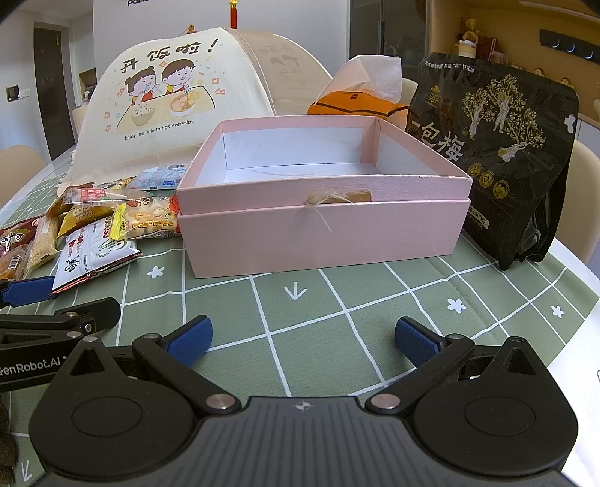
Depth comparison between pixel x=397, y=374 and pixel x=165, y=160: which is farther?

Pixel x=165, y=160.

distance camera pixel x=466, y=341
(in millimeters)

Approx. 79 mm.

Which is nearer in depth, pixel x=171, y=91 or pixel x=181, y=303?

Pixel x=181, y=303.

